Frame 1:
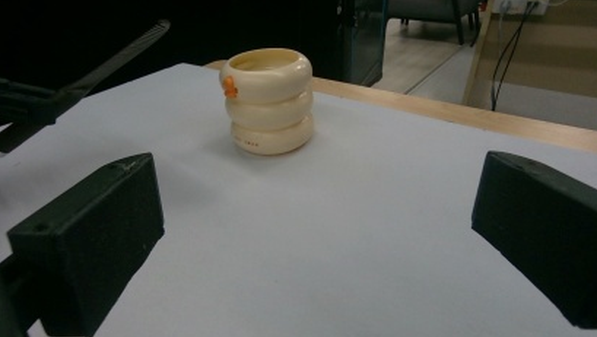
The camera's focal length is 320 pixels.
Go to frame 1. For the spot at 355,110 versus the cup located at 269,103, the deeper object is the spot at 355,110.
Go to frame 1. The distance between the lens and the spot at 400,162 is 0.346 m.
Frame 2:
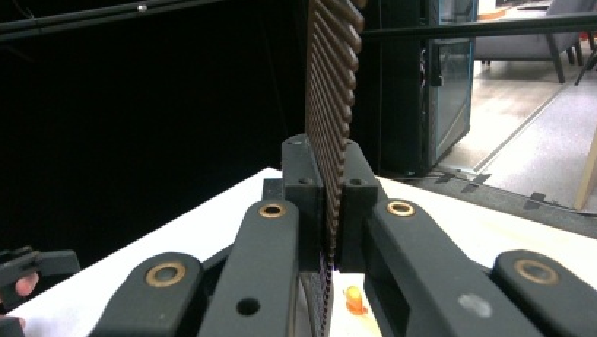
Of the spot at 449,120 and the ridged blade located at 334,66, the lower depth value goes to the ridged blade located at 334,66.
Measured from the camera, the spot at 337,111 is 0.072 m away.
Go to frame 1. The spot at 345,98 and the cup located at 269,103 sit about 0.192 m from each other.
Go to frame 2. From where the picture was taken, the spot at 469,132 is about 2.162 m away.
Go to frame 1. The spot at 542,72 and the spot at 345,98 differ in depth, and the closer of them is the spot at 345,98.
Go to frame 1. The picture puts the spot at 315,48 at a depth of 1.549 m.
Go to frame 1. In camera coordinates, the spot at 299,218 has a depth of 0.287 m.
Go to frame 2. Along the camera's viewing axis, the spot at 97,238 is 1.136 m out.
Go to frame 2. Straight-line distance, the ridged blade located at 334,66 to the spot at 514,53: 3.403 m.
